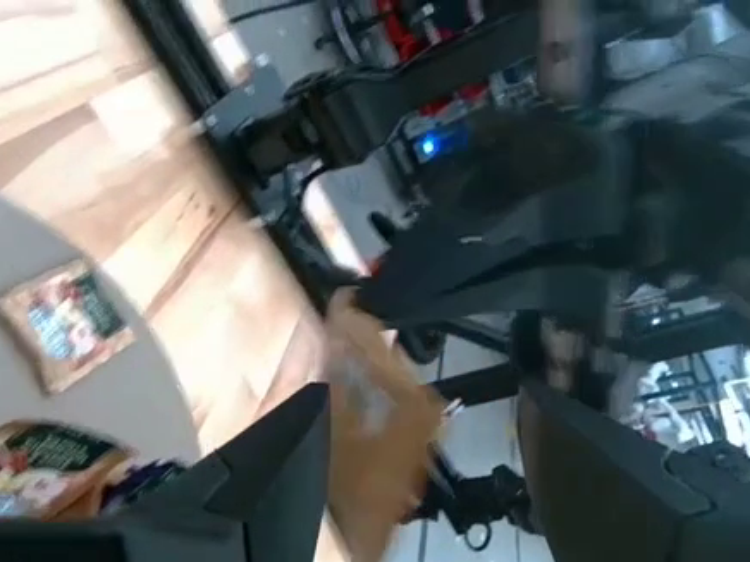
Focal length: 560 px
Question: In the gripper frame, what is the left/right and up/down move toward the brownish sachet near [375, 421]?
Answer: left by 1.0 cm; down by 2.3 cm

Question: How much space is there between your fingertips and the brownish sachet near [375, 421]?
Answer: 4.2 cm

